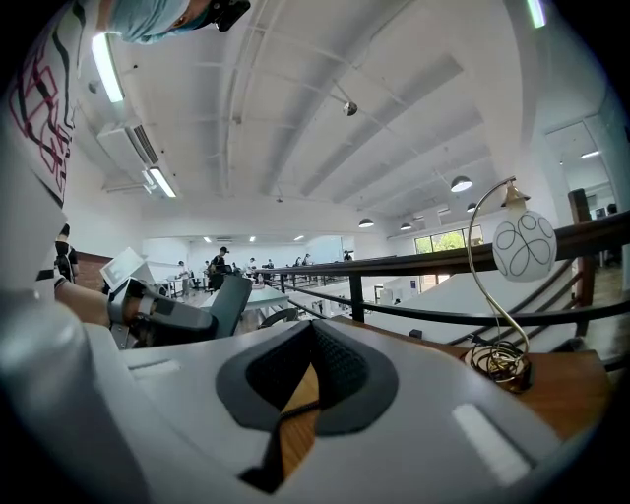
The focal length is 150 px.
- Depth order question: does the surface at <324, 206> come after the surface at <198, 234> going away from the camera? Answer yes or no.
- yes
- The surface at <284, 152> vs the surface at <408, 285>, which is nearer the lens?
- the surface at <284, 152>
- what is distance of the surface at <231, 203> to the camera
- approx. 14.7 feet
- Which object, the surface at <178, 204> or the surface at <225, 270>, has more distance to the camera?
- the surface at <178, 204>
